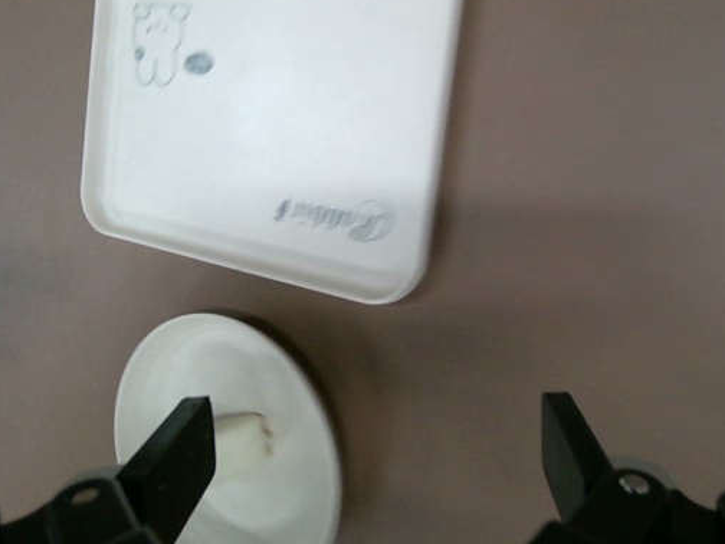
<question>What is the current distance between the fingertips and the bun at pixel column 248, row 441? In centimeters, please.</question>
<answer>25.8 cm</answer>
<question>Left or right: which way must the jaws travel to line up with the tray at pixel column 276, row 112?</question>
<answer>left</answer>
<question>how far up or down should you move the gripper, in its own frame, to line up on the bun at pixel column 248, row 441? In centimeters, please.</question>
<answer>12.8 cm down</answer>
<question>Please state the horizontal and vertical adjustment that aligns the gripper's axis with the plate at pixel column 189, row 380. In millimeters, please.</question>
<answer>156 mm left, 104 mm down</answer>
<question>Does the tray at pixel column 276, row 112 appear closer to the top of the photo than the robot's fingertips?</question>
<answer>yes</answer>
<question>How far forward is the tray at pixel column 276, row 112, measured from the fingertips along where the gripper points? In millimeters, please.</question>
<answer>227 mm</answer>
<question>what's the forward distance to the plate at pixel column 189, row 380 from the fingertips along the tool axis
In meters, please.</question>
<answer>0.243 m</answer>
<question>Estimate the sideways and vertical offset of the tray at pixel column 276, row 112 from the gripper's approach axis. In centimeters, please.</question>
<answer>8.1 cm left, 9.4 cm up</answer>
